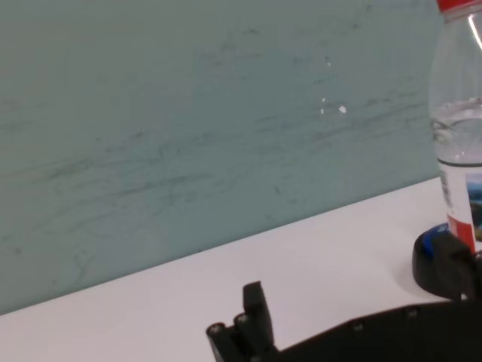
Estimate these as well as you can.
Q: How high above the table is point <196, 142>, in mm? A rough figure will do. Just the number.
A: 135
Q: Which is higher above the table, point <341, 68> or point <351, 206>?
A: point <341, 68>
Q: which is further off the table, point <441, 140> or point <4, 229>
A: point <441, 140>
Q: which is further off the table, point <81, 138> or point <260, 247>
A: point <81, 138>
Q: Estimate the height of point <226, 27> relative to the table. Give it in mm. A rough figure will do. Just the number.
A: 250
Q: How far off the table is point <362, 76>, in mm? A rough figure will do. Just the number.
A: 155
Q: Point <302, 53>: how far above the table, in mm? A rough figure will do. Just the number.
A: 201
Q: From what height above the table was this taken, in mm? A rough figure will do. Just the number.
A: 212
